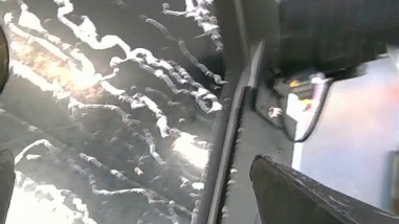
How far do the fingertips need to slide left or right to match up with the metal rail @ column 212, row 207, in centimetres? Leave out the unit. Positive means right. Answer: 8.4
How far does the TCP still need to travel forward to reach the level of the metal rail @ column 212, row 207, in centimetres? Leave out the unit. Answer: 14.3
